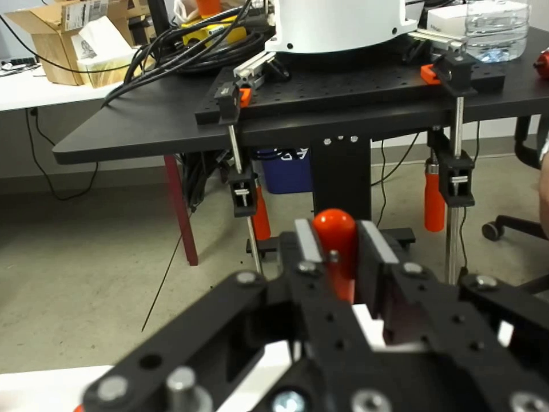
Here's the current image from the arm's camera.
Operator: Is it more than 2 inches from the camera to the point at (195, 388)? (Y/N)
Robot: Y
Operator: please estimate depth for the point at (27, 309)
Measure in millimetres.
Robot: About 1463 millimetres from the camera.
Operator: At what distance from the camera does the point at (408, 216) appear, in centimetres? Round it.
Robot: Roughly 171 centimetres from the viewpoint.
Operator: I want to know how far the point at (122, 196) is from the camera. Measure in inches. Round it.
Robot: Approximately 83 inches.
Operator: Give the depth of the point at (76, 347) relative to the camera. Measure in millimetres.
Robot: Close to 1282 millimetres.
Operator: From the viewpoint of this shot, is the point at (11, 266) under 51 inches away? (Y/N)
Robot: N
